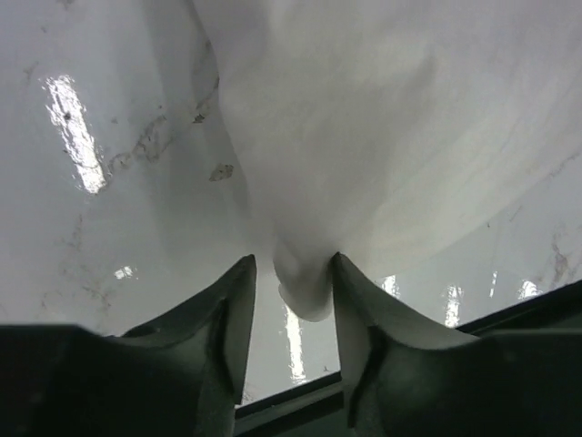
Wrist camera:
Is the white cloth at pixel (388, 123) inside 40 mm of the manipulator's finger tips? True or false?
False
